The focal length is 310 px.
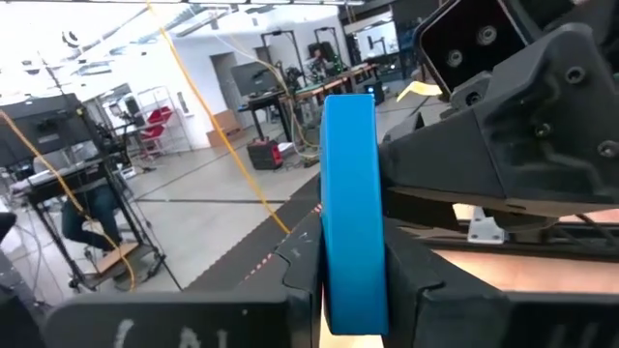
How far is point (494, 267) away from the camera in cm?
47.0

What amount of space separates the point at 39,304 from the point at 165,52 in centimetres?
514.8

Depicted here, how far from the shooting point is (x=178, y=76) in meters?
6.052

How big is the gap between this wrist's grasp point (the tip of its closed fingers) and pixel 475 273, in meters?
0.449

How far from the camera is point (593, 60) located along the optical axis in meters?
0.093

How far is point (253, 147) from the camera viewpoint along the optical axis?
4527 millimetres

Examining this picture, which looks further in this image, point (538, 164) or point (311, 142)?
point (311, 142)

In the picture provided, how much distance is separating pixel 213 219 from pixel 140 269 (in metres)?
0.849

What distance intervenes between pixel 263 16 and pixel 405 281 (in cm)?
644.2

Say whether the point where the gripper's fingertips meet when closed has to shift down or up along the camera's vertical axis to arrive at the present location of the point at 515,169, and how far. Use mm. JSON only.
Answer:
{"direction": "up", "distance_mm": 21}

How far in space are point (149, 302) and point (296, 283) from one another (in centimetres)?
3.0

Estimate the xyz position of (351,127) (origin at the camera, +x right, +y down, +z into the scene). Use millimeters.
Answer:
(11, -14, 85)

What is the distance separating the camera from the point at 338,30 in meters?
5.674

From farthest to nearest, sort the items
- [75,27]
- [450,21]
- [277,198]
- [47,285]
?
1. [75,27]
2. [277,198]
3. [47,285]
4. [450,21]

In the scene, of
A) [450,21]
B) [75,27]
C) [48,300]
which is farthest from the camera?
[75,27]

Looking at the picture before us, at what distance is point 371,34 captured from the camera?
5565 millimetres

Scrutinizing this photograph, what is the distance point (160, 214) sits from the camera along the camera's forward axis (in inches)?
156.60

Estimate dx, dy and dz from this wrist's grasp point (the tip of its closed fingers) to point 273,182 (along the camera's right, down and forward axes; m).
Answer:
(-0.499, 0.045, 3.853)

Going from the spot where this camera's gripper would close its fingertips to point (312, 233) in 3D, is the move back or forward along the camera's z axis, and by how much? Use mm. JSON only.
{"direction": "back", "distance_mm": 23}

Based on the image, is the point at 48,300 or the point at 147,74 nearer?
the point at 48,300

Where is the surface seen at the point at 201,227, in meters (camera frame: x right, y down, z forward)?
(-1.146, 0.525, 3.250)

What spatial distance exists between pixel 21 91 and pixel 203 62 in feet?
8.972

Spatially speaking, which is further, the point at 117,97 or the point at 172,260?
the point at 117,97

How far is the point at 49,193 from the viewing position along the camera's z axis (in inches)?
92.86

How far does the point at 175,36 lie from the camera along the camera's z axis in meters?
5.651

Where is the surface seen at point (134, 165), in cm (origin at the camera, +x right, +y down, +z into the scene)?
(-326.0, -20.9, 573.6)

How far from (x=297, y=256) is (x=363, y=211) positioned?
20 millimetres
